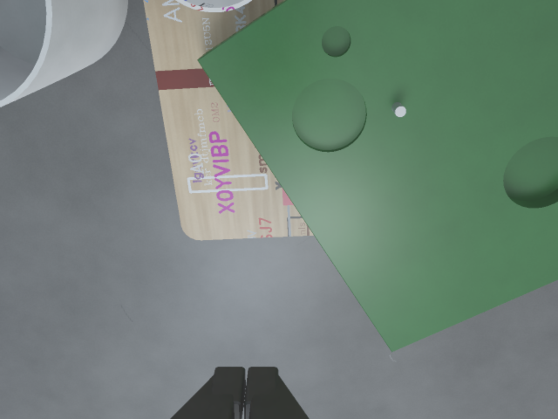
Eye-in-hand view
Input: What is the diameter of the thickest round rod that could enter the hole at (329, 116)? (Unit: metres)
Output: 0.038
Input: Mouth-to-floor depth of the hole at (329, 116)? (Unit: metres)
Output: 0.003
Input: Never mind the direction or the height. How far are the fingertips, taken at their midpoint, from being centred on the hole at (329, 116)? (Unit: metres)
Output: 0.051
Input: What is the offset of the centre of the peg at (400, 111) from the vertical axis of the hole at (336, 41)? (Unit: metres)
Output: 0.045
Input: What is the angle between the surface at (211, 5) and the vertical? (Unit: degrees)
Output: 16
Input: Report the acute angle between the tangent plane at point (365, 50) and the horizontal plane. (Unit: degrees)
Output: 0
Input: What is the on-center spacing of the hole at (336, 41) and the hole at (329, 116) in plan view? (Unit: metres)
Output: 0.036
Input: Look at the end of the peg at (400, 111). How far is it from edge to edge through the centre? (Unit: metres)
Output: 0.005
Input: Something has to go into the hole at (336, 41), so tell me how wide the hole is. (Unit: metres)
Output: 0.014
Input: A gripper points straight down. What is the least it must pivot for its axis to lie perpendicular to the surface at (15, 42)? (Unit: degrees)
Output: 0
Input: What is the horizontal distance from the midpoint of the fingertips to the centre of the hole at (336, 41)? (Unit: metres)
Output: 0.083
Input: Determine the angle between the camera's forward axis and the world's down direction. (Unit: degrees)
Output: 26
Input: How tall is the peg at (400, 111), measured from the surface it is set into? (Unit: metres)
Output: 0.009
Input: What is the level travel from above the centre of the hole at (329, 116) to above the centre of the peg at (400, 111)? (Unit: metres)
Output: 0.034
